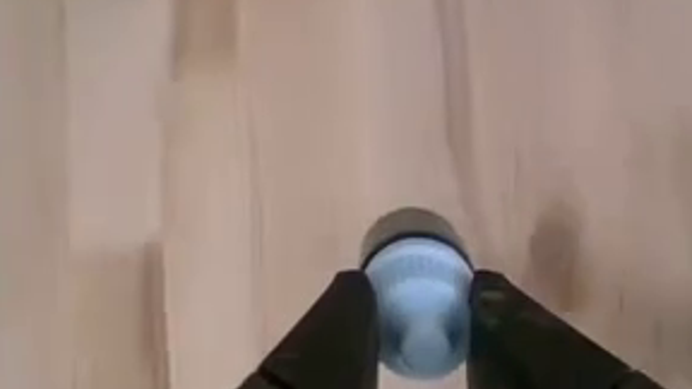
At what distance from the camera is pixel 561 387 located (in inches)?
2.79

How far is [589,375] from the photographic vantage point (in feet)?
0.239

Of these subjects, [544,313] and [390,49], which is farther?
[390,49]

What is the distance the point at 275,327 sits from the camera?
30.7cm

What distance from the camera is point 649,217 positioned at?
0.272 metres

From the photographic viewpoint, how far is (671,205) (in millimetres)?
270

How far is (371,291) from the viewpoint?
0.098m

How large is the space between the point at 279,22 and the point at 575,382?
0.262m

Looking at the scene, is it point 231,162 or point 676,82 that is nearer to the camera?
point 676,82

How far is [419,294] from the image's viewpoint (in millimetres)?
105

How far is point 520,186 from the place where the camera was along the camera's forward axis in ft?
0.938

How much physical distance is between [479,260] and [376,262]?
0.593 feet

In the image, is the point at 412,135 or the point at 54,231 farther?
the point at 54,231

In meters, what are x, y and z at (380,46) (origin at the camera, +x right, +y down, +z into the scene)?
(0.014, -0.058, 0.304)

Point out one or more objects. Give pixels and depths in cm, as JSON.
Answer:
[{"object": "small white-capped dropper", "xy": [414, 286], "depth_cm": 10.6}]

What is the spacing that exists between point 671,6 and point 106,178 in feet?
0.767

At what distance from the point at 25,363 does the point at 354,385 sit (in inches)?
11.91

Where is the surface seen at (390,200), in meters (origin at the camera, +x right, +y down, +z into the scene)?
(0.017, 0.002, 0.299)
